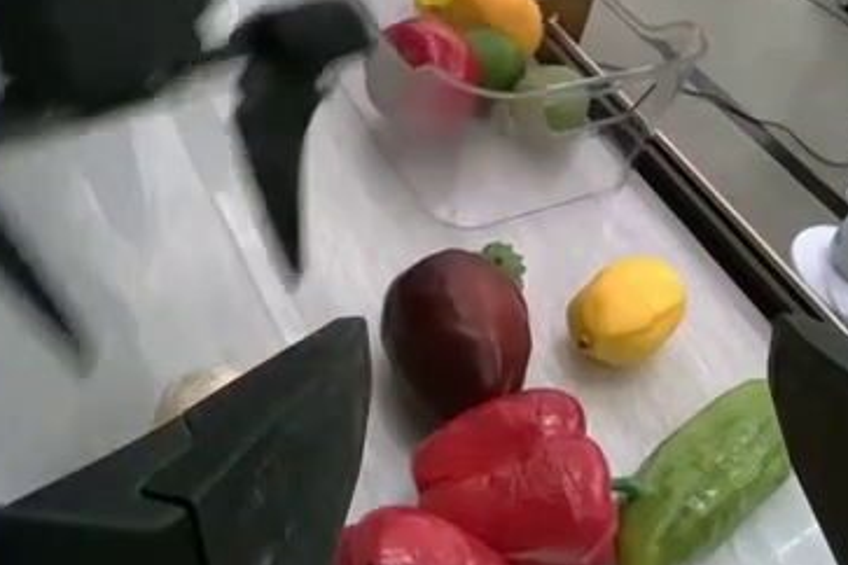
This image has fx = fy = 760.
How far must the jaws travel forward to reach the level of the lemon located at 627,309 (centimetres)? ~24.4 centimetres
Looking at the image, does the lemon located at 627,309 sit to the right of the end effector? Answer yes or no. yes
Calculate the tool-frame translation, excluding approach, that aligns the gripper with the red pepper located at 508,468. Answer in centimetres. left by 0.8 centimetres, then down by 13.4 centimetres
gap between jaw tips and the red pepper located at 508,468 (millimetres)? ~196 millimetres
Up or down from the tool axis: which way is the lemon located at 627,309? down
